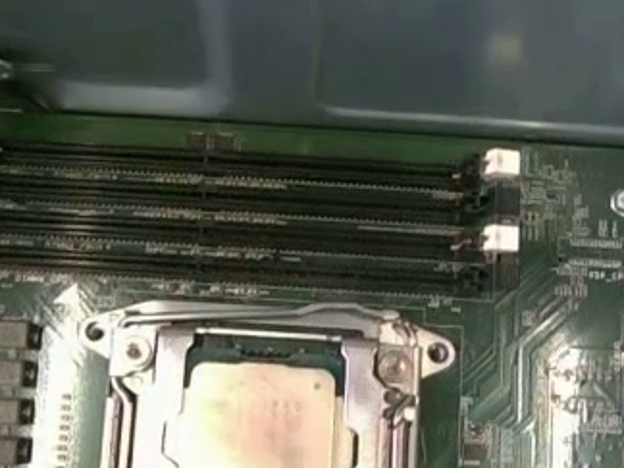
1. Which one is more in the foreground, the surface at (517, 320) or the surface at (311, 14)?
surface at (311, 14)
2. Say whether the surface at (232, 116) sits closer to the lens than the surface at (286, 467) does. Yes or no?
No.
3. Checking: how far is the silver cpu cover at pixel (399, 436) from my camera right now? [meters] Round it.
0.20
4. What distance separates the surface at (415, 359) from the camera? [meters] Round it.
0.20
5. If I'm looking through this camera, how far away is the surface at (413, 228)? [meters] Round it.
0.22
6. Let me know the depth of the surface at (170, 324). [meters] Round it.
0.20
